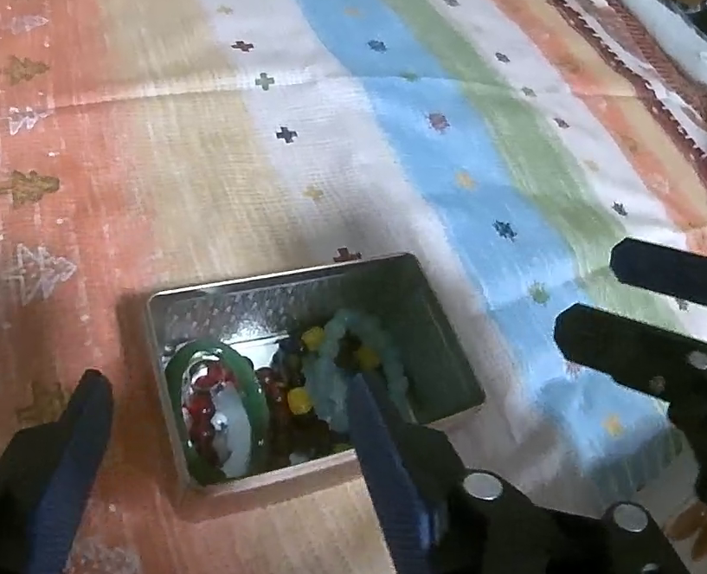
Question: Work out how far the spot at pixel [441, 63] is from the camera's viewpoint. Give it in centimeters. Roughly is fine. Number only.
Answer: 51

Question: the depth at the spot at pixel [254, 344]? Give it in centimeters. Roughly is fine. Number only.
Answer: 29

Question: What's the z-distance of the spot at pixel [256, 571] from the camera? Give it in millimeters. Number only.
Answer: 221

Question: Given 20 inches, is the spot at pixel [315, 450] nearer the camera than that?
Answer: yes

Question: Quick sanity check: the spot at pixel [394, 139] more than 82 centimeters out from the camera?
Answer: no

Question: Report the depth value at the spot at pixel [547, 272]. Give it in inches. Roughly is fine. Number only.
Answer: 16

